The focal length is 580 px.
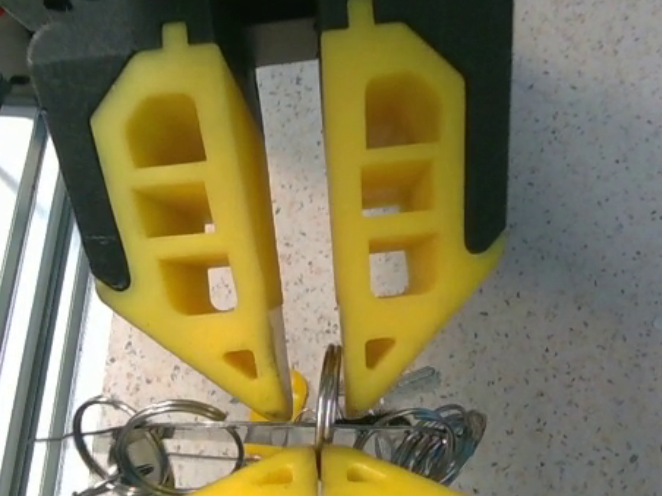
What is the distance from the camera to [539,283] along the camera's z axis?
0.999 ft

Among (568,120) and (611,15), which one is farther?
(611,15)

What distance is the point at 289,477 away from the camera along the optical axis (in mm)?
79

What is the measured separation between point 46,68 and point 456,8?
0.189 ft

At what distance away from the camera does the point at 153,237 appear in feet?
0.288

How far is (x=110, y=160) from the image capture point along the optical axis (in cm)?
8.3

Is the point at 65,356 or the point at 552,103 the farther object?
the point at 552,103

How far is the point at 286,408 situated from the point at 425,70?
0.192 ft

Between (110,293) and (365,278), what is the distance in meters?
0.040

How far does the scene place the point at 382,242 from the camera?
0.090m

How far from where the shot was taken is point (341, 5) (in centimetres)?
7.9

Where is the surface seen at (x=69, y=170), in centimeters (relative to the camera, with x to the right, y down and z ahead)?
(-3.9, -1.1, 8.3)

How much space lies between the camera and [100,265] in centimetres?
8.7

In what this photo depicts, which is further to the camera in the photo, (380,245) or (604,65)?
(604,65)

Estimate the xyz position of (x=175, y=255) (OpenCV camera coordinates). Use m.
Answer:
(-0.024, 0.001, 0.088)

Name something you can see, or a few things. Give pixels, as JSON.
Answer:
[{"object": "keyring", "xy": [157, 438]}]

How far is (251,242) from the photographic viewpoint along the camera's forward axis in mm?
87
